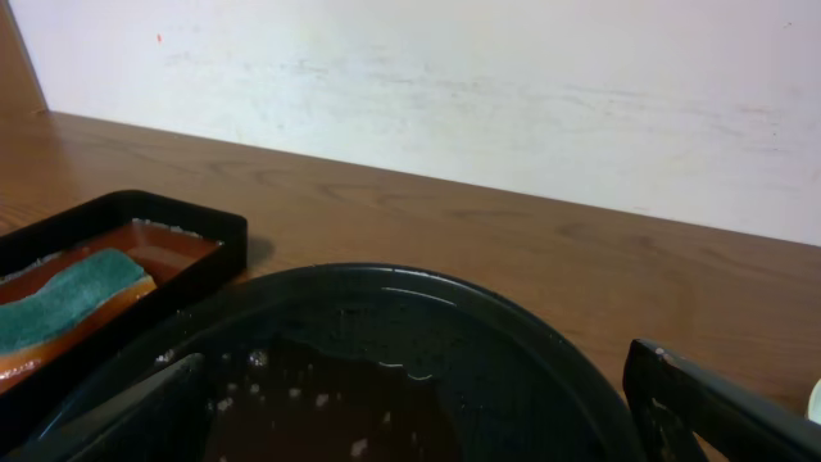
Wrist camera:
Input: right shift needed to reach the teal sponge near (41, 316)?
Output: Nope
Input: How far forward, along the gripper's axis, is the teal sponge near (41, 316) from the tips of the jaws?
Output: Close to 0.18 m.
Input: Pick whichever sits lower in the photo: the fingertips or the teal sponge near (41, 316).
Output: The fingertips are lower in the photo.
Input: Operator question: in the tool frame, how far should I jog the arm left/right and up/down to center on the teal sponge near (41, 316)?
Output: The gripper should go 0.27 m to the left and 0.11 m down.
